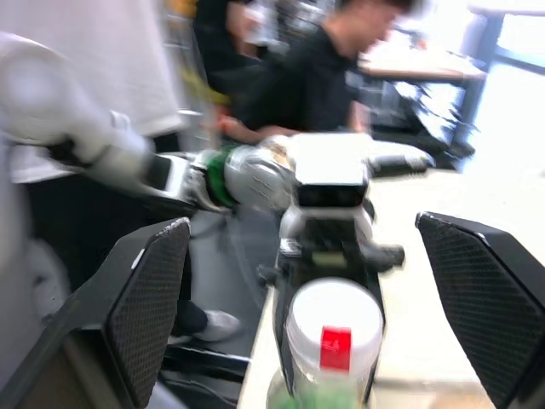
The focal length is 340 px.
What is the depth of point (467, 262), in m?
0.078
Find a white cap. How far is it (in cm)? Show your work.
Position in the image: (329, 307)
Endpoints: (287, 321), (382, 332)
Size in the image = √((382 − 287)² + (332 − 321)²) = 96 px
Physical size ≈ 3.7 cm
Distance from the camera = focal length × physical size / size in the image = 340 × 3.7 / 96 = 13.1 cm
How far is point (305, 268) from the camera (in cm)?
19.0
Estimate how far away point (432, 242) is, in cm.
9.6
